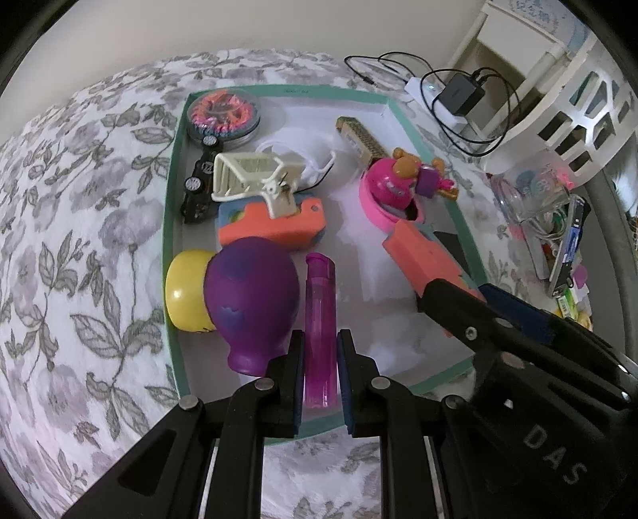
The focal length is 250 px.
* **depth to the spot at pixel [389, 159]:** 6.7 in.
* **3D dist the spot at pixel [269, 474] to the spot at pixel [192, 165]:** 9.7 in.
* **which nearer the spot at pixel [311, 278] vs the spot at pixel [192, 165]:** The spot at pixel [311, 278].
* **the spot at pixel [183, 335] depth from viewpoint:** 5.2 in.
* **farther from camera (the spot at pixel [280, 313] vs the spot at pixel [385, 159]):** The spot at pixel [385, 159].
* **distance from camera to the spot at pixel [269, 474]:** 4.8 in.
* **the spot at pixel [183, 335] distance from the spot at pixel [311, 278]:** 3.4 in.
